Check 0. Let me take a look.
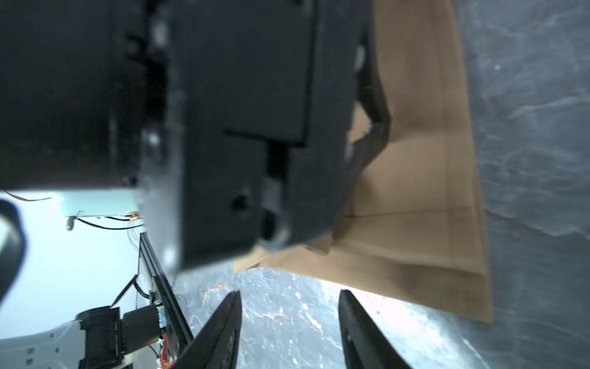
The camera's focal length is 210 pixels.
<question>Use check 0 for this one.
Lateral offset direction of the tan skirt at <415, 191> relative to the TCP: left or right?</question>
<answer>right</answer>
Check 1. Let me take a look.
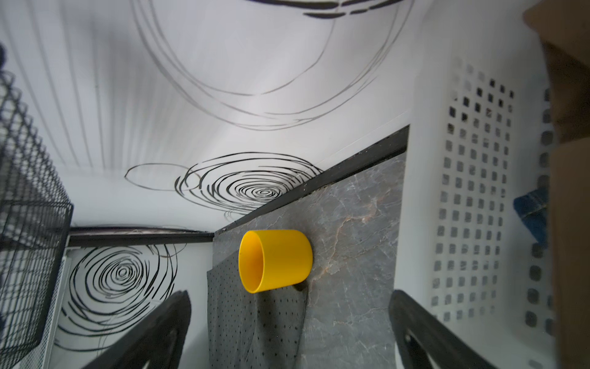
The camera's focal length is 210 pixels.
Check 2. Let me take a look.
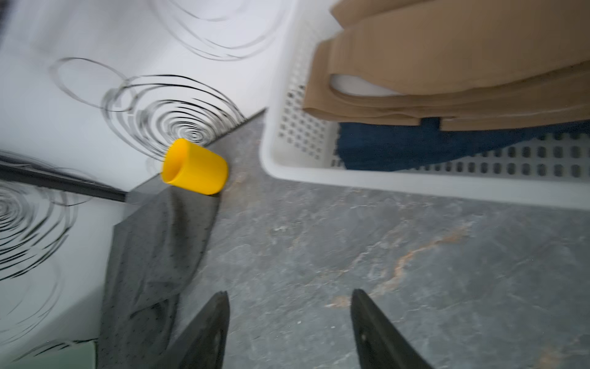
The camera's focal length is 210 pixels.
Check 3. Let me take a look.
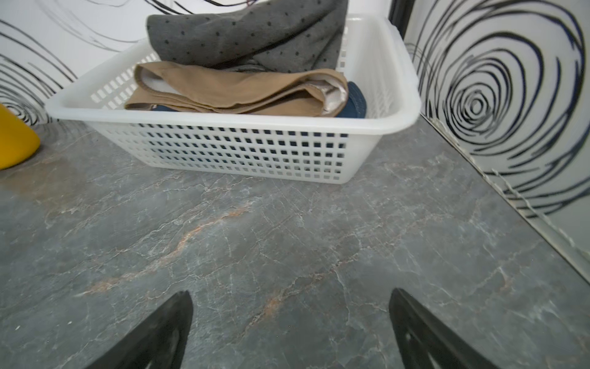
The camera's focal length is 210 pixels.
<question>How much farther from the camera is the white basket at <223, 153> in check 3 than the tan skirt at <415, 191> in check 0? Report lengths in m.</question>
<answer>0.120 m</answer>
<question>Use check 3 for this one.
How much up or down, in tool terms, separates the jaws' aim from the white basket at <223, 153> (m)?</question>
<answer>0.015 m up</answer>
